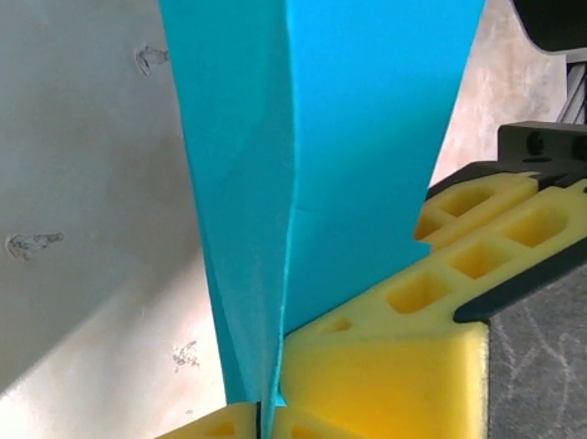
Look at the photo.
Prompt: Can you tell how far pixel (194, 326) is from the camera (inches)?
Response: I'd say 5.4in.

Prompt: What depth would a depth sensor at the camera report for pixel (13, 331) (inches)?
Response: Roughly 3.8in.

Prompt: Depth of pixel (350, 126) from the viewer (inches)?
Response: Roughly 3.1in.

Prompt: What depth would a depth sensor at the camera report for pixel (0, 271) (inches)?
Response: Roughly 3.7in from the viewpoint.

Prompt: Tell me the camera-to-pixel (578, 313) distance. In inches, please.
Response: It's about 2.9in away.

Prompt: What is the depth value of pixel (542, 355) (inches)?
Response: Somewhere near 3.0in.

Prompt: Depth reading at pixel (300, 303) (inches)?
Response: Roughly 3.6in.

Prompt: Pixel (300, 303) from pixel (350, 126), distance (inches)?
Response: My estimate is 1.3in.

